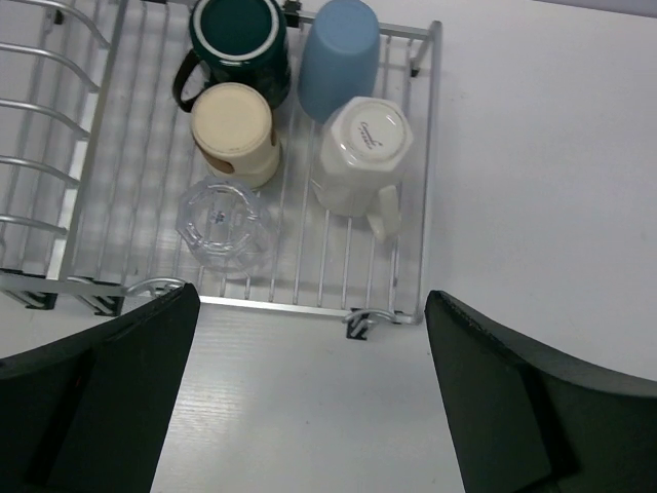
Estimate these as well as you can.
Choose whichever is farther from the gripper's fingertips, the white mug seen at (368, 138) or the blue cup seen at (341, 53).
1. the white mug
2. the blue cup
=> 2
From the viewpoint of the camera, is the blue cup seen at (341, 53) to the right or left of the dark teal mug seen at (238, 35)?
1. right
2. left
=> 1
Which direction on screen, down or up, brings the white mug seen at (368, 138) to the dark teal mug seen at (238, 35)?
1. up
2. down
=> 1
